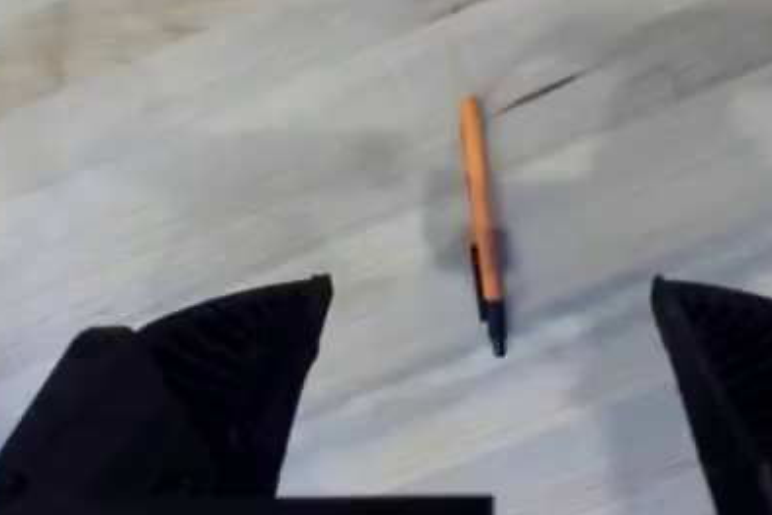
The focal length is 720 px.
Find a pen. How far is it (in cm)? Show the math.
Pixel: (486, 273)
Edge pixels: (466, 96), (497, 355)
Size in the image = √((497 − 466)² + (355 − 96)²) = 261 px
True size ≈ 14.4 cm
Depth = focal length × true size ÷ size in the image = 720 × 14.4 ÷ 261 = 39.7 cm
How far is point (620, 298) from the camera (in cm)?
40.5
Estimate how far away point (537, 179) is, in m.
0.399
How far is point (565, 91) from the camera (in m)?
0.394
